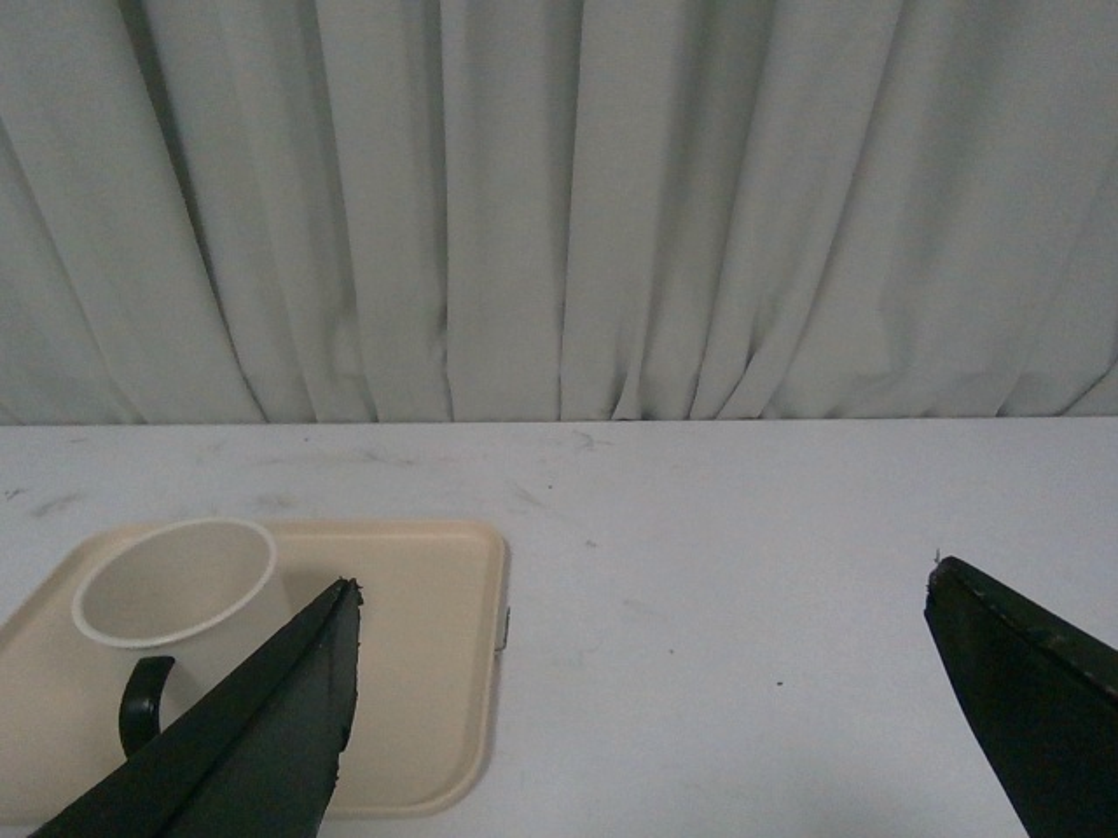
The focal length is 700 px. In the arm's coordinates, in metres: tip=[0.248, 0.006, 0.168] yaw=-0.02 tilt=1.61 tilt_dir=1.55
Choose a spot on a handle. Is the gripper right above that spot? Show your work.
Handle: at (142, 697)
Going straight down, the gripper lands: below the picture
Error right in the picture ≈ -0.193 m
Error up in the picture ≈ 0.133 m
Picture right, in the arm's axes = (cos(yaw), sin(yaw)) = (cos(-0.02), sin(-0.02)) = (1.000, -0.020)
Picture up, in the arm's axes = (-sin(yaw), cos(yaw)) = (0.020, 1.000)
Move = error right × picture right + error up × picture up = -0.193 × (1.000, -0.020) + 0.133 × (0.020, 1.000) = (-0.190, 0.137) m
Target = tip + move = (0.248, 0.006) + (-0.190, 0.137) = (0.058, 0.143) m
Distance to move = √((-0.190)² + 0.137²) = 0.234 m
Lined up (within 0.02 m)? 0.234 ≥ 0.02, so no
